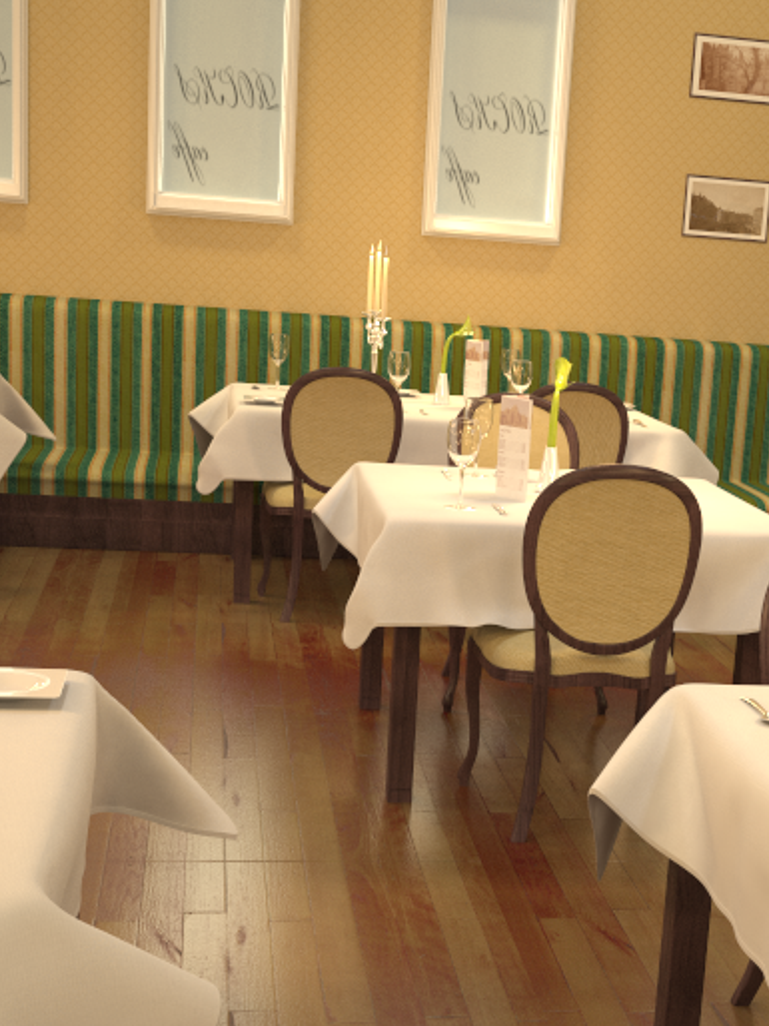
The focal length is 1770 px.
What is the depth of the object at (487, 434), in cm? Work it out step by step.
Edge pixels: (484, 395), (489, 469)
True size ≈ 21.7 cm
Apparent size = √((489 − 484)² + (469 − 395)²) = 74 px
Depth = focal length × true size ÷ apparent size = 1770 × 21.7 ÷ 74 = 519.0 cm
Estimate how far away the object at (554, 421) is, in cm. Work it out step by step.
Edge pixels: (563, 357), (549, 484)
True size ≈ 36.4 cm
Apparent size = √((563 − 549)² + (484 − 357)²) = 128 px
Depth = focal length × true size ÷ apparent size = 1770 × 36.4 ÷ 128 = 503.3 cm
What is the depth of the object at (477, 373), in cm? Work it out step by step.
Edge pixels: (477, 339), (475, 398)
True size ≈ 24.2 cm
Apparent size = √((477 − 475)² + (398 − 339)²) = 59 px
Depth = focal length × true size ÷ apparent size = 1770 × 24.2 ÷ 59 = 726.0 cm
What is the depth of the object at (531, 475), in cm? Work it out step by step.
Edge pixels: (494, 473), (577, 470)
True size ≈ 24.6 cm
Apparent size = √((577 − 494)² + (473 − 470)²) = 83 px
Depth = focal length × true size ÷ apparent size = 1770 × 24.6 ÷ 83 = 524.6 cm
